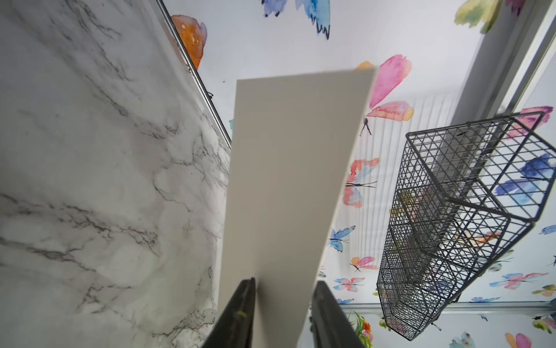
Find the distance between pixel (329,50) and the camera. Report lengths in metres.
0.250 m

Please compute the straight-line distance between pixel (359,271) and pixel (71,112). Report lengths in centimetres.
76.2 cm

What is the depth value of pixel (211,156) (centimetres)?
26.4 cm

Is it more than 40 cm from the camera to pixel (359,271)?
Yes

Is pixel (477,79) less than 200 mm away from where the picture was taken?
No

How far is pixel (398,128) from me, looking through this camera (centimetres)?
32.0 cm

